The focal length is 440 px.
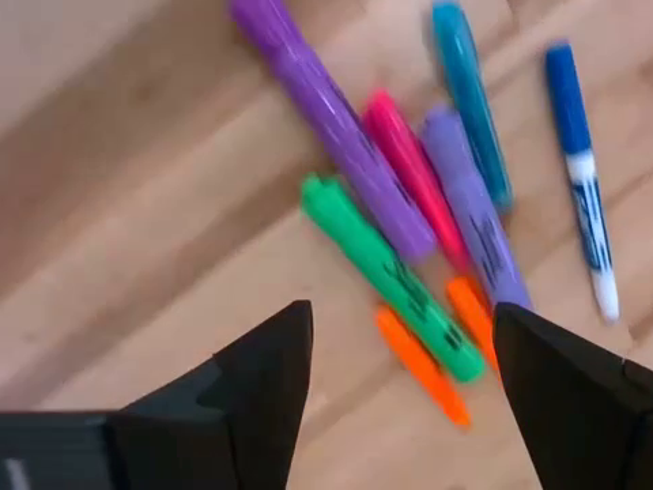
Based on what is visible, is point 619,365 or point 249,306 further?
point 249,306

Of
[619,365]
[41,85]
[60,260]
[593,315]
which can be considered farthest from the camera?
[593,315]

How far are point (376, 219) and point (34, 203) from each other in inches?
5.16

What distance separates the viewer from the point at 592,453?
0.065m

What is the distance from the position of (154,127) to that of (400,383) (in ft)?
0.529

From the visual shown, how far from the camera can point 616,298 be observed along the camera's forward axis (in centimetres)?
21.3

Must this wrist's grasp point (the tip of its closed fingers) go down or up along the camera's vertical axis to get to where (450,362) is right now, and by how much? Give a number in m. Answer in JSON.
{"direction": "down", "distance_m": 0.036}

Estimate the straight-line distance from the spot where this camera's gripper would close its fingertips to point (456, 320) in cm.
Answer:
11.2

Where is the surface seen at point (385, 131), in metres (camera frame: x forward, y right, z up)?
(0.174, 0.024, 0.045)

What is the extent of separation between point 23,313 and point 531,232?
223mm

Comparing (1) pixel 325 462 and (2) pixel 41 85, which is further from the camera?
(1) pixel 325 462

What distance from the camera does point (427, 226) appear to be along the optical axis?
183 mm

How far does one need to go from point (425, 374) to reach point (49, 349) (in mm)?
167

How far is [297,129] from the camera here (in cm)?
17.8

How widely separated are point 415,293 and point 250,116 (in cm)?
10.0

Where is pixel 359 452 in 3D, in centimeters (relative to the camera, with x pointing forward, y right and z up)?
(23.3, 1.8, -11.1)

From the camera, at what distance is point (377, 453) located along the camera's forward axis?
0.770ft

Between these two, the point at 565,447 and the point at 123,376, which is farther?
the point at 123,376

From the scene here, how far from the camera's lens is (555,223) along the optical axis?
7.91 inches

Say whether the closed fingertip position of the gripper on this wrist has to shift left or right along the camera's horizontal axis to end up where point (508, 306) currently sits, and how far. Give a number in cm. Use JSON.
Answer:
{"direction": "right", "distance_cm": 2.1}

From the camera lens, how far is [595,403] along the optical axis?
6.4 centimetres

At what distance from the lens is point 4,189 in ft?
0.575

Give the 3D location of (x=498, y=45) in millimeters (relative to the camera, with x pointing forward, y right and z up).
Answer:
(174, 70, 81)

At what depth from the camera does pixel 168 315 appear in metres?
0.198

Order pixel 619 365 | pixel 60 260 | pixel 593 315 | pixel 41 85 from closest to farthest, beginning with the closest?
pixel 619 365
pixel 41 85
pixel 60 260
pixel 593 315

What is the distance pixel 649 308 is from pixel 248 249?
21.3 cm

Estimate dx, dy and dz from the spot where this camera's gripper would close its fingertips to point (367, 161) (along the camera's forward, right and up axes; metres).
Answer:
(0.063, -0.005, 0.053)
